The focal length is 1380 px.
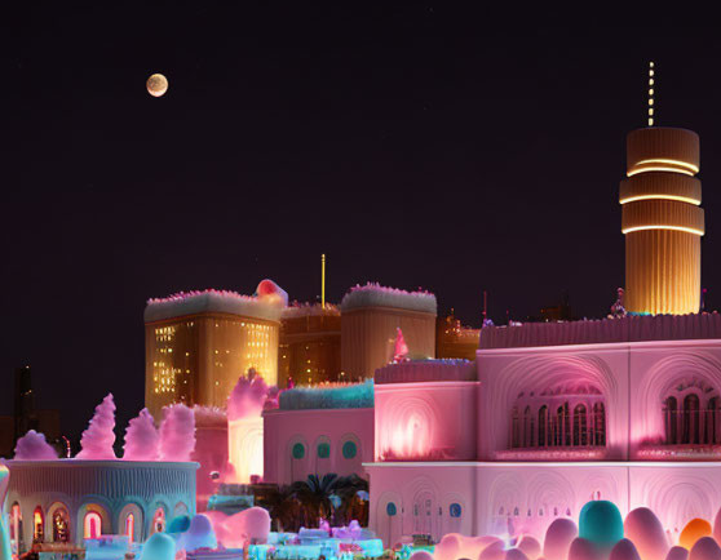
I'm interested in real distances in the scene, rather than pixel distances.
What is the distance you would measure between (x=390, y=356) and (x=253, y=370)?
22.4ft

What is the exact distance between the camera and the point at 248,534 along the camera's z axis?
41.7 m

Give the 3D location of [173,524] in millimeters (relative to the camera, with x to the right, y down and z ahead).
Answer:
(-5385, 7068, 39748)

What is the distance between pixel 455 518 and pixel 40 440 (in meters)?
15.2

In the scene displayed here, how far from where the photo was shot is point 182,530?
3902 cm

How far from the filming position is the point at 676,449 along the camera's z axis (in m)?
39.2

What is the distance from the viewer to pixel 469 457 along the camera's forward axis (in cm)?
4341

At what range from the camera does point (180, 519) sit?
3993cm

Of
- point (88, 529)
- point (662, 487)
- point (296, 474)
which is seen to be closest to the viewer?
point (662, 487)

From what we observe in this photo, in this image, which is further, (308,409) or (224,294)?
(224,294)

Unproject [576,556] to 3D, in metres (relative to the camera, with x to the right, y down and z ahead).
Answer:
(4.23, 5.41, 26.66)

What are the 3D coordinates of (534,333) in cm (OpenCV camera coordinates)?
(534, 165, 4211)

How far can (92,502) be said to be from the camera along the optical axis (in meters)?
46.7

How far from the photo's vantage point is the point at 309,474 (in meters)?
54.6

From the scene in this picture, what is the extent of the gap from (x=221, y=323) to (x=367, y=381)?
47.0 feet

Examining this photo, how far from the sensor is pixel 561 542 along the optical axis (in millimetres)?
27930

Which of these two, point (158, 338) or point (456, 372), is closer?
point (456, 372)

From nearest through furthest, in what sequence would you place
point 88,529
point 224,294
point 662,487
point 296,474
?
1. point 662,487
2. point 88,529
3. point 296,474
4. point 224,294

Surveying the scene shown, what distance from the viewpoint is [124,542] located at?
33.5 meters

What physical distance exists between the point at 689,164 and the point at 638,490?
13.8m

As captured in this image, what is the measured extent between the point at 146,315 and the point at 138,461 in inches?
1008

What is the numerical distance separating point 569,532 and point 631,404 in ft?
41.5

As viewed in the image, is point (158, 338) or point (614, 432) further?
point (158, 338)
